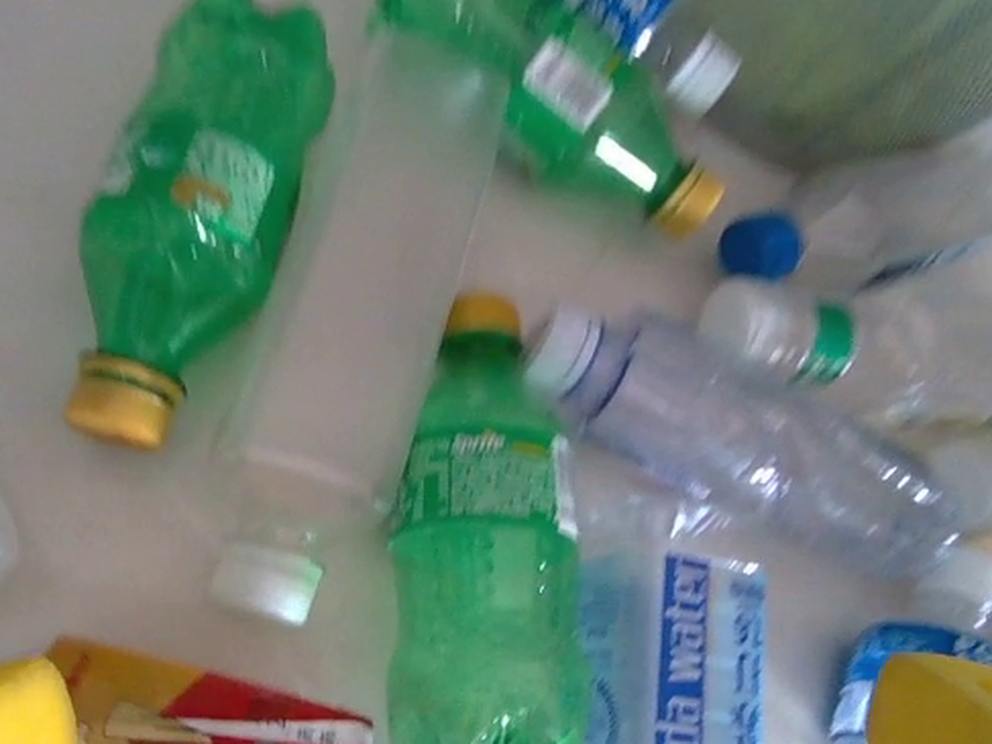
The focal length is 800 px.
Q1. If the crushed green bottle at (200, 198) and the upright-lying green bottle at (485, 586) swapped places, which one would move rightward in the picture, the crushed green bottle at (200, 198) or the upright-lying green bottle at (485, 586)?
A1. the crushed green bottle

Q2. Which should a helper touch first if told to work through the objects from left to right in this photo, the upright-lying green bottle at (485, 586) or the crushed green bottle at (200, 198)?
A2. the crushed green bottle

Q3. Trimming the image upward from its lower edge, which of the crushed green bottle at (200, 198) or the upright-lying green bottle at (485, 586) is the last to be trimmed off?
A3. the crushed green bottle

